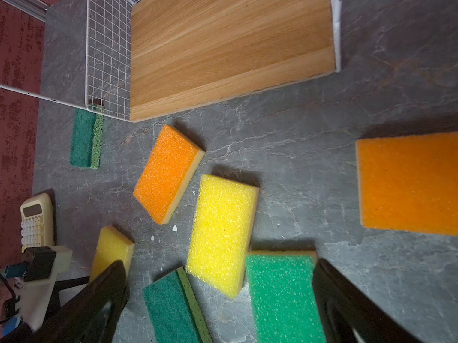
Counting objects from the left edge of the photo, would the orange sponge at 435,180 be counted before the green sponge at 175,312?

no

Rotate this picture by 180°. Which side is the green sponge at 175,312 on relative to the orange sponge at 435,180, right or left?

right

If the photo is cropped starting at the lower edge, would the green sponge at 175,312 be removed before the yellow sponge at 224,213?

yes

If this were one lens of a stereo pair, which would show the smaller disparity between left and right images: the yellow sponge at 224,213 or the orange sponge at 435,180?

the yellow sponge

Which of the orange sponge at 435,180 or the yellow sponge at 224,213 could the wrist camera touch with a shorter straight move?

the orange sponge

